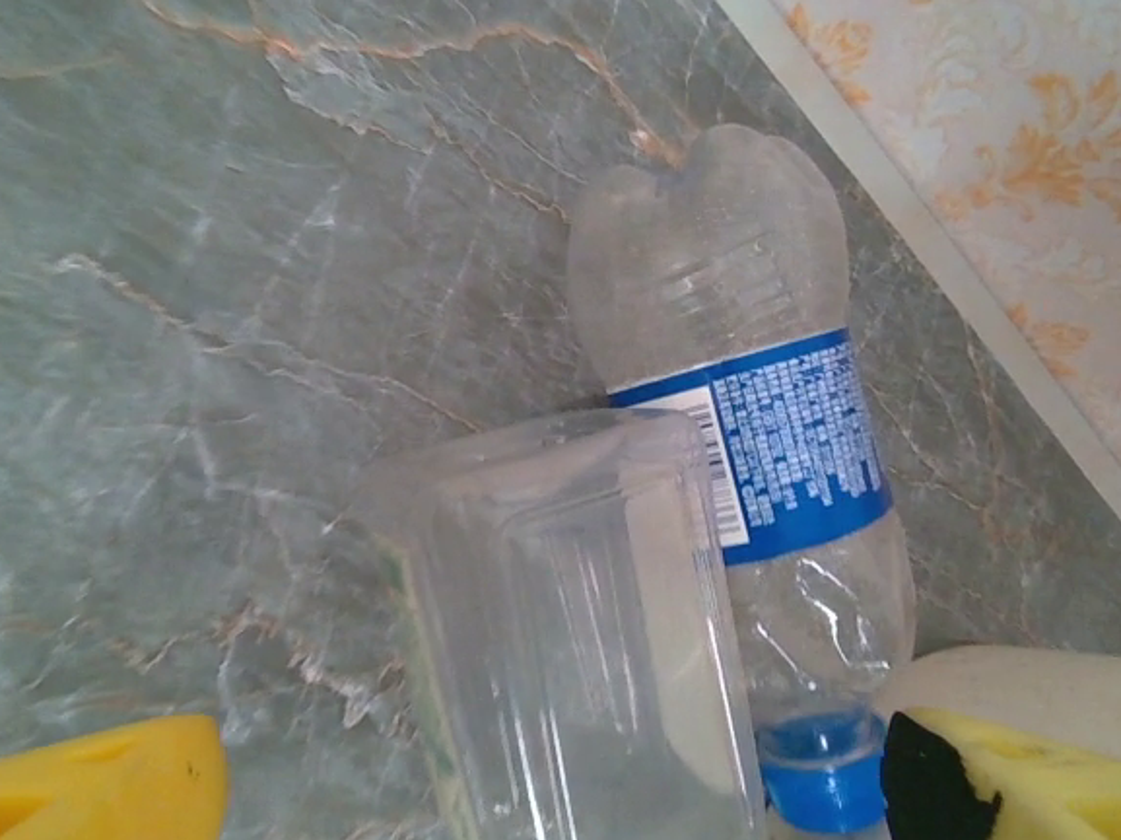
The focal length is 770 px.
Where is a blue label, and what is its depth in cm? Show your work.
Pixel: (781, 413)
Edges: (728, 359), (781, 554)
Size in the image = √((781 - 728)² + (554 - 359)²) = 202 px
Real size ≈ 4.1 cm
Distance from the camera = focal length × real size / size in the image = 770 × 4.1 / 202 = 15.6 cm
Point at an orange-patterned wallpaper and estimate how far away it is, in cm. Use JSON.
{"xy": [1019, 111], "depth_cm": 24.2}
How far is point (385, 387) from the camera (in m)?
0.177
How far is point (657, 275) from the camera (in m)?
0.160
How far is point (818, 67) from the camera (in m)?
0.252
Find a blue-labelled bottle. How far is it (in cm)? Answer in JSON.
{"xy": [708, 271], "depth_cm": 15.7}
